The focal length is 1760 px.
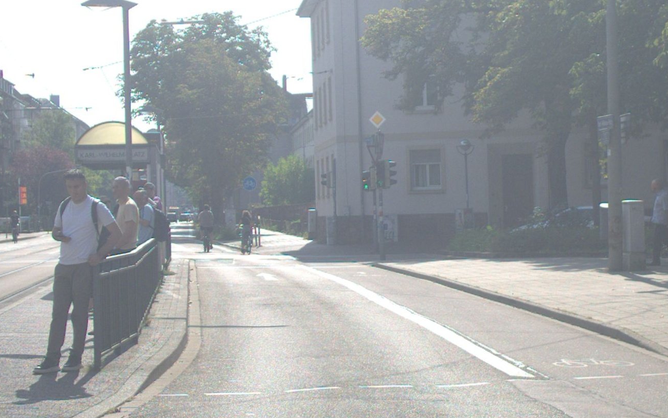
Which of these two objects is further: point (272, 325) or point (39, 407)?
point (272, 325)

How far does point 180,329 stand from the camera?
20503 mm

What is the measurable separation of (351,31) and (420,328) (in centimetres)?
4609

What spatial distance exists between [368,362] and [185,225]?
11.8 m

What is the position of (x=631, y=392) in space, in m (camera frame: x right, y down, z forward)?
(2.53, 1.55, 14.89)

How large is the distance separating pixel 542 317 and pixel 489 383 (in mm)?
8635

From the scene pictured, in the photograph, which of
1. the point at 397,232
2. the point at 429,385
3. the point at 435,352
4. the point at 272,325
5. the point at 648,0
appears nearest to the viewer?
the point at 429,385

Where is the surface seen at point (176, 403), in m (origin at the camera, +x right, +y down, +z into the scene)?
(-1.25, 1.53, 13.97)

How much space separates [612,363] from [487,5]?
4298cm

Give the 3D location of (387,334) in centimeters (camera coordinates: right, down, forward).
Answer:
(65, 150, 2119)

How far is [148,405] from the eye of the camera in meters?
13.9

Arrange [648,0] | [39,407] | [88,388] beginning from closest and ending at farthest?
1. [39,407]
2. [88,388]
3. [648,0]

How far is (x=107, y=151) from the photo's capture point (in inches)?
1215

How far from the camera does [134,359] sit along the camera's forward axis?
54.9ft

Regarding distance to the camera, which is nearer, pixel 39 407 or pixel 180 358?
pixel 39 407

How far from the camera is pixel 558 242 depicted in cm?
4292

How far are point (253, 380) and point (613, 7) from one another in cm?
2728

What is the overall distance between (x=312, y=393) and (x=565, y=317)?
9.67m

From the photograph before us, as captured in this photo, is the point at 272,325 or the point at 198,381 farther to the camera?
the point at 272,325

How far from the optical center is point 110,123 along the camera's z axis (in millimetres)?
30750

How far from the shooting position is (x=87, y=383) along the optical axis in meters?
15.0

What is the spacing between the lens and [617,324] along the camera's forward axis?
21.3 metres

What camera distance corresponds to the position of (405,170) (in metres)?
54.1
